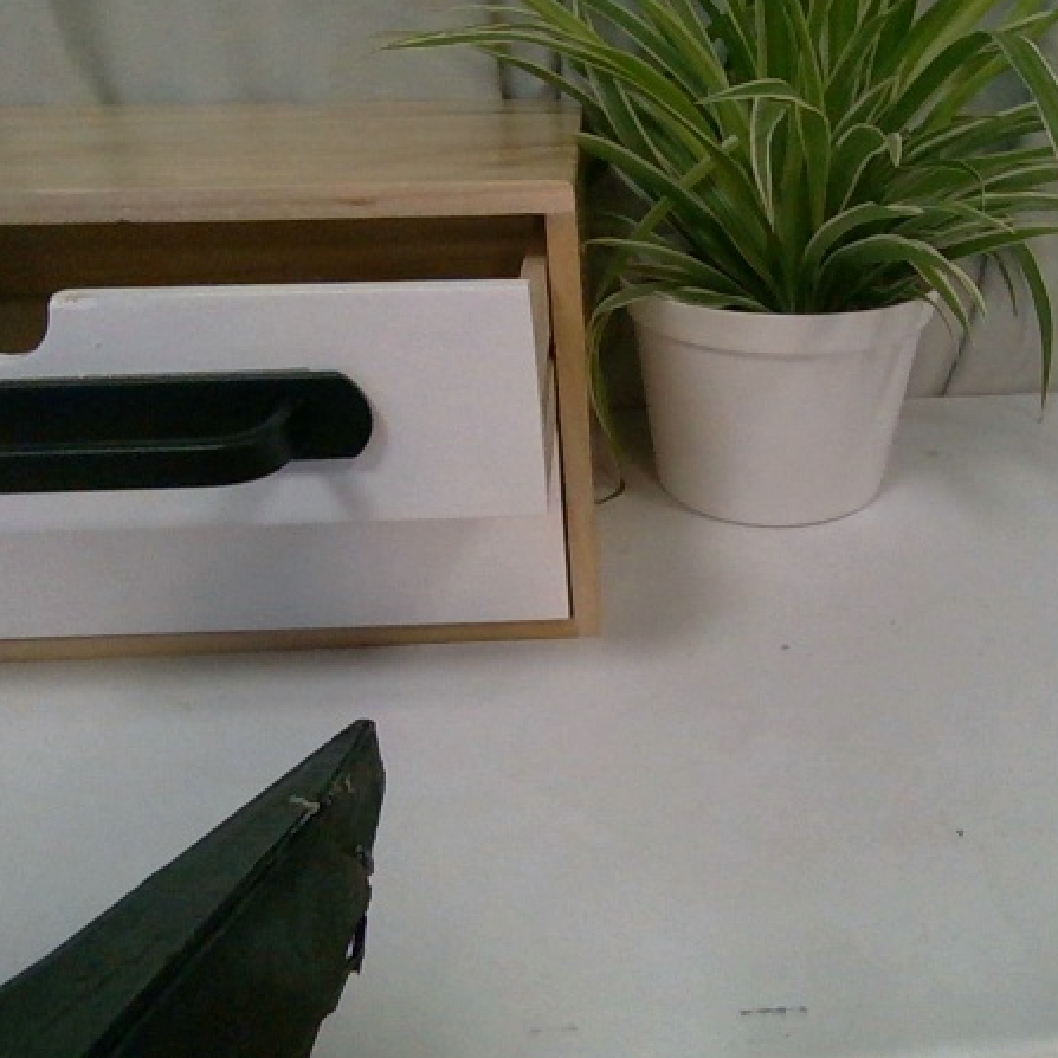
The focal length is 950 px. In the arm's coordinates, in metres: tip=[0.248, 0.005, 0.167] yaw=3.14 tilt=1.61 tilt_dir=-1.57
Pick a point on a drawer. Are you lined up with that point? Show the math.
Drawer: at (424, 353)
Spot straight below the gripper: below the image
Offset right in the image ≈ -0.085 m
Offset up in the image ≈ 0.201 m
Image right, in the arm's axes = (cos(yaw), sin(yaw)) = (cos(3.14), sin(3.14)) = (-1.000, 0.002)
Image up, in the arm's axes = (-sin(yaw), cos(yaw)) = (-0.002, -1.000)
Move = offset right * image right + offset up * image up = -0.085 * (-1.000, 0.002) + 0.201 * (-0.002, -1.000) = (0.085, -0.201) m
Goal = tip + move = (0.248, 0.005) + (0.085, -0.201) = (0.333, -0.196) m
Length of the move = sqrt(0.085^2 + (-0.201)^2) = 0.218 m
Lined up (within 0.02 m)? 0.218 >= 0.02, so no
